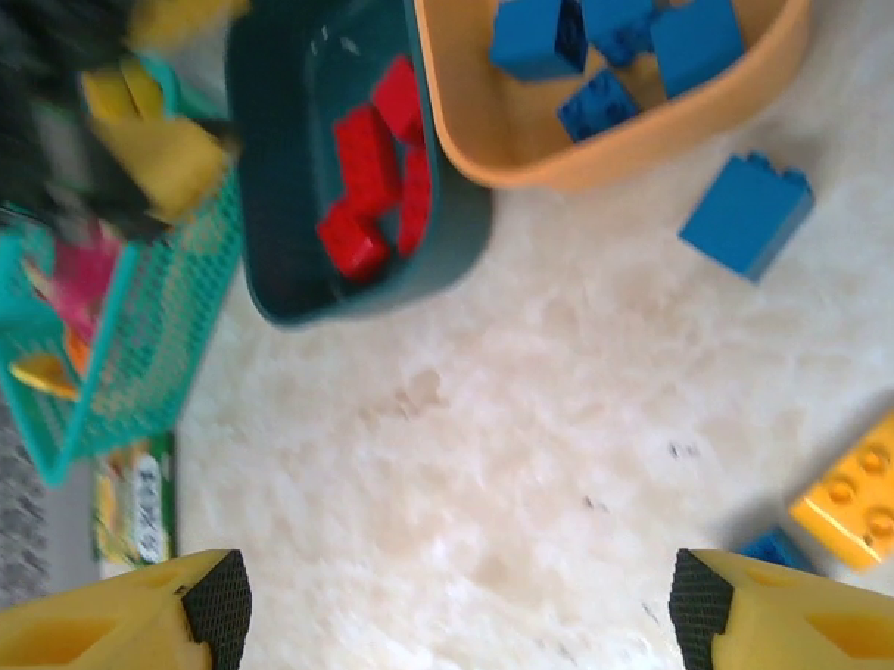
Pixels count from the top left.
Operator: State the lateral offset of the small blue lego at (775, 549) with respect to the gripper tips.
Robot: 0.124 m to the right
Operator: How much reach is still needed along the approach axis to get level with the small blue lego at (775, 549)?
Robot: 0.101 m
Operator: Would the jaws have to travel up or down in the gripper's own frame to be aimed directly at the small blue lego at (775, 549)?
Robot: down
